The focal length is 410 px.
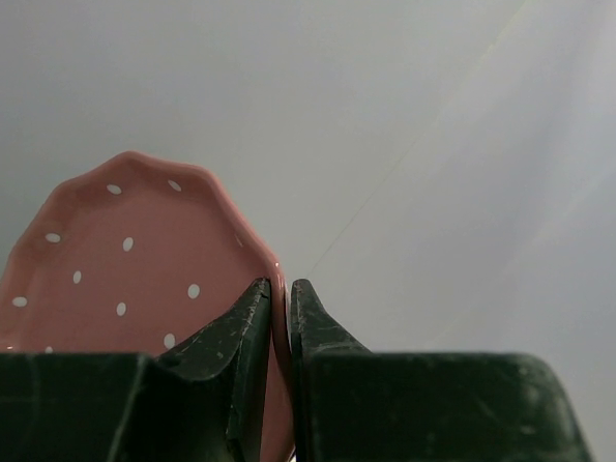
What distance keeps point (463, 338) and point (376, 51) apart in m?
0.455

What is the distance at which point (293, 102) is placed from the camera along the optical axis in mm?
416

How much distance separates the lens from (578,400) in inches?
22.95

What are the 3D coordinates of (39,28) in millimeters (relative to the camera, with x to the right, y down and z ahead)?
(-151, -114, 224)

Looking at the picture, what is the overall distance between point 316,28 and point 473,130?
15.17 inches

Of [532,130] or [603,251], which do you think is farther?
[532,130]

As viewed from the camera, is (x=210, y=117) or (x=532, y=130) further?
(x=532, y=130)

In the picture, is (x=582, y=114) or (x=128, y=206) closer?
(x=128, y=206)

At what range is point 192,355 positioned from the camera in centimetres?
7.6

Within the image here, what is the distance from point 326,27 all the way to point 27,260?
1.018ft

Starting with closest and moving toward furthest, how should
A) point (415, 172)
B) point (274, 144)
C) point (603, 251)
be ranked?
point (274, 144)
point (603, 251)
point (415, 172)

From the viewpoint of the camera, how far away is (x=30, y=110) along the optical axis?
25.1 cm

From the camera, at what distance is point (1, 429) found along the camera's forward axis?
1.16 inches

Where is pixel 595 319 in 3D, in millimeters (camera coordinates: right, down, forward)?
(406, 125, 576)

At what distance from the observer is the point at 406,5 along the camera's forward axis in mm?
441

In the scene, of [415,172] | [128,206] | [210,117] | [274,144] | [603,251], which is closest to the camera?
[128,206]

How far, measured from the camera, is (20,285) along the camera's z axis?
219mm

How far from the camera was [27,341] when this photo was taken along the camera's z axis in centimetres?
21.4

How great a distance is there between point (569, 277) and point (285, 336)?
602mm

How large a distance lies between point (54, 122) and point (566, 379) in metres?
0.697

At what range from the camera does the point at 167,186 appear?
202 mm

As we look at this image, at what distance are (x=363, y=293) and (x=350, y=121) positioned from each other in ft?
1.086

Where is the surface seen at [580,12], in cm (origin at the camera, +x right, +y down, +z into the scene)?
(38.8, -31.0, 59.3)
